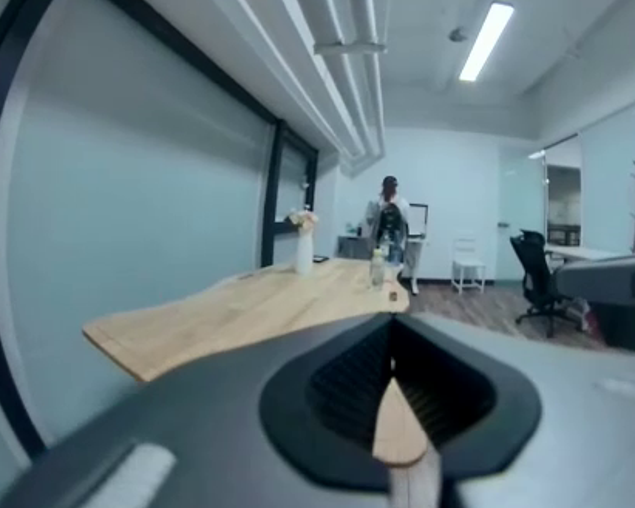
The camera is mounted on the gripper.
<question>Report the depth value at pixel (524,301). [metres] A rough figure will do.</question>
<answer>2.3</answer>
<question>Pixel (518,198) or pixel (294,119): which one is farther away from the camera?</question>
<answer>pixel (518,198)</answer>
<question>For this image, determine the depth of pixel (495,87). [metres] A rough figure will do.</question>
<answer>2.5</answer>
